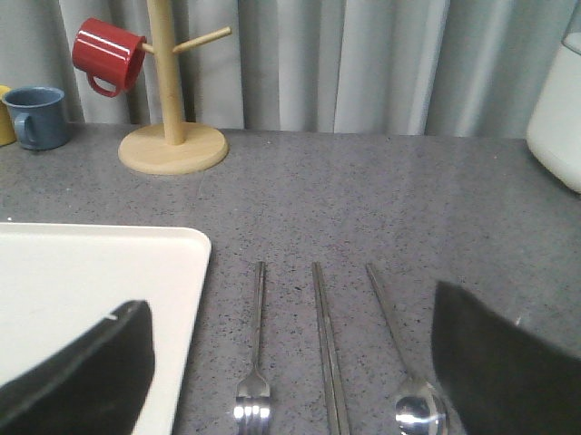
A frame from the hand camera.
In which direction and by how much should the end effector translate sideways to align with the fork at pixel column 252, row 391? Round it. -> left 3cm
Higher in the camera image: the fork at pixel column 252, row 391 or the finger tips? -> the finger tips
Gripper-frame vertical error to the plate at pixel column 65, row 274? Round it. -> down 14cm
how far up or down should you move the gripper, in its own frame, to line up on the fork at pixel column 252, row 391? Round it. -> down 17cm
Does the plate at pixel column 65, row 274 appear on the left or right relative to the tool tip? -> left
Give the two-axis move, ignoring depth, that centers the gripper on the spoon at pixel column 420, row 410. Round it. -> right 9cm, down 18cm
